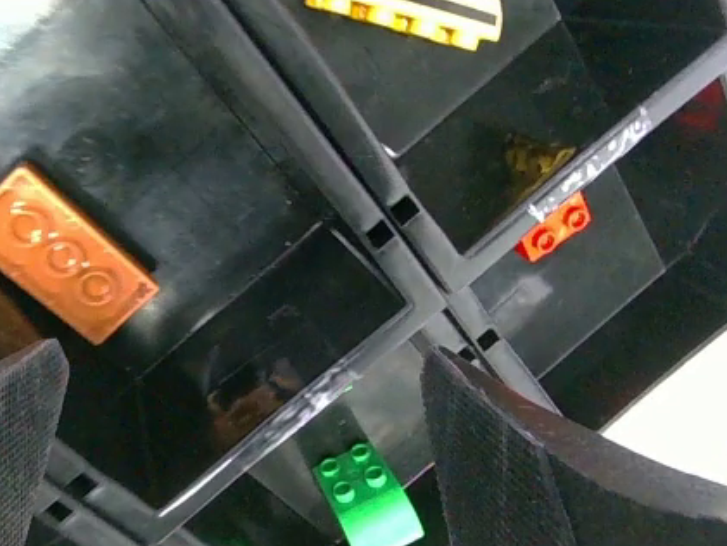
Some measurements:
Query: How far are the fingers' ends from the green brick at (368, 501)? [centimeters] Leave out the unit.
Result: 17.6
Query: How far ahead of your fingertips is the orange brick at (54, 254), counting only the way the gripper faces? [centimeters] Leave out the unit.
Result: 6.8
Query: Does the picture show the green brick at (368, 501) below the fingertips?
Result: yes
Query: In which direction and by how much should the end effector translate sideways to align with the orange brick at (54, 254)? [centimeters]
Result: 6.7 to the left
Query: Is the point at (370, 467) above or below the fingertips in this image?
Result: below
